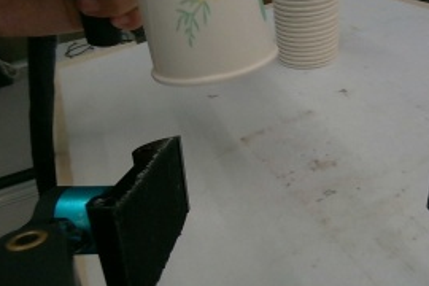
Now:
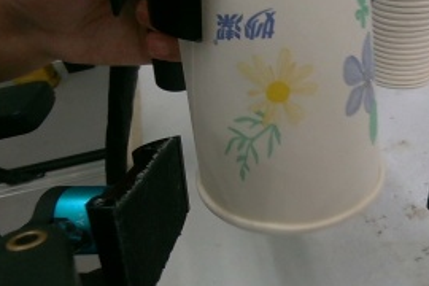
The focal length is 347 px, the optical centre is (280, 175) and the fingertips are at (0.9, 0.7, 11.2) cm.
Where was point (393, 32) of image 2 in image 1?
[293, 18]
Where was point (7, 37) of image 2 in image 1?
out of view
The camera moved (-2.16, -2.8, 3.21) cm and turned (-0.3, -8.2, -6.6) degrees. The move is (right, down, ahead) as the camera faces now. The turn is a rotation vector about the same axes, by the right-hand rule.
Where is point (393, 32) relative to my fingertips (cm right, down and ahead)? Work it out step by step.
In image 1: (293, 18)
Lens distortion: small
Without the rotation = (293, 18) rotated by (0.3, 8.2, 6.6) degrees = (362, 18)
Shift in x = 362 - 393 = -31 px
Pixels from centre = 362 - 280 = 82 px
Depth = (focal length · move right - pixels from centre · move ahead) / shift = (347 · (-2.16) - 82 · 3.21) / (-31) = (-749.52 - 263.22) / (-31) = -1012.74 / (-31) = 32.7 cm
Right of the camera ≈ 10.6 cm
Down from the camera ≈ -13.6 cm
Offset = (right, down, depth) - fingertips = (10.6, -13.6, 32.7) - (0.9, 0.7, 11.2) = (9.7, -14.3, 21.5) cm
Would the fingertips close on that exact spot? no
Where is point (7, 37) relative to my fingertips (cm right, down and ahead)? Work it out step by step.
In image 1: out of view, so can't triangulate
Depth ≈ 20.0 cm
Right of the camera ≈ -16.0 cm
Down from the camera ≈ -8.1 cm
Offset = (right, down, depth) - fingertips = (-16.0, -8.1, 20.0) - (0.9, 0.7, 11.2) = (-16.9, -8.8, 8.8) cm
Would the fingertips close on that exact spot? no
